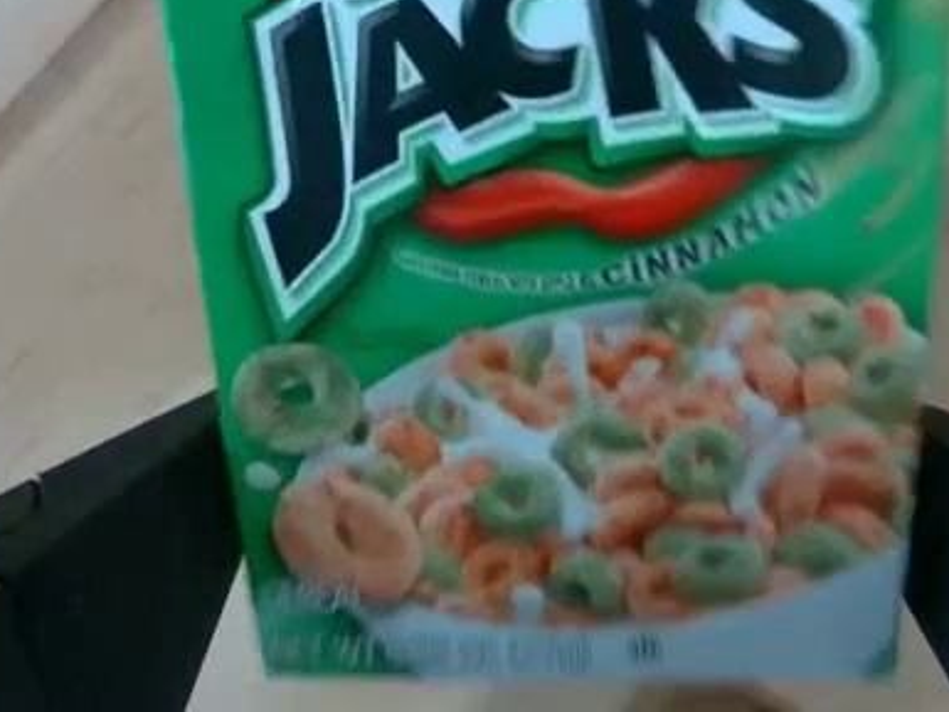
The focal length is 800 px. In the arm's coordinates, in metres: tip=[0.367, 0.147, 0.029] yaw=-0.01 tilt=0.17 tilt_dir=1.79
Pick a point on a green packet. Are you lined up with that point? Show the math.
Green packet: at (563, 48)
Where the gripper would land: (558, 414)
Gap right in the image ≈ -0.001 m
Gap up in the image ≈ 0.046 m
Image right, in the arm's axes = (cos(yaw), sin(yaw)) = (cos(-0.01), sin(-0.01)) = (1.000, -0.010)
Image up, in the arm's axes = (-sin(yaw), cos(yaw)) = (0.010, 1.000)
Move = gap right × image right + gap up × image up = -0.001 × (1.000, -0.010) + 0.046 × (0.010, 1.000) = (-0.001, 0.046) m
Goal = tip + move = (0.367, 0.147) + (-0.001, 0.046) = (0.366, 0.193) m
Length of the move = √((-0.001)² + 0.046²) = 0.046 m
Lined up (within 0.02 m)? 0.046 ≥ 0.02, so no
